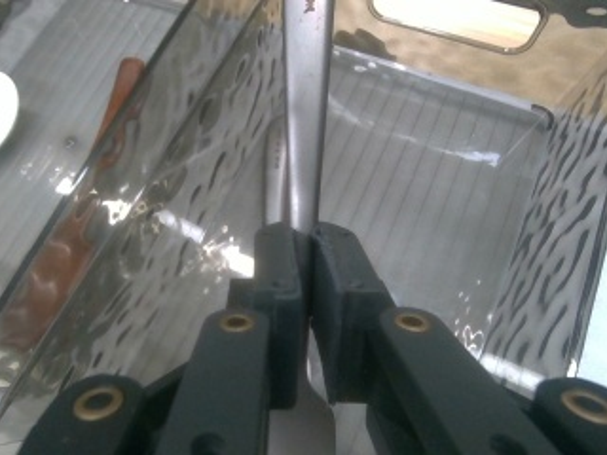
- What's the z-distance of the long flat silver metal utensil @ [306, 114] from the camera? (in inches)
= 3.3
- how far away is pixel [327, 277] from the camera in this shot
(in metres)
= 0.082
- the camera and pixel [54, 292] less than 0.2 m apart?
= yes
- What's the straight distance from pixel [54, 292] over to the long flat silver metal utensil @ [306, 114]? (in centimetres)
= 13.3
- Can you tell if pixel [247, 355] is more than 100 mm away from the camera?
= no
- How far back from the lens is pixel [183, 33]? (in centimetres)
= 18.2
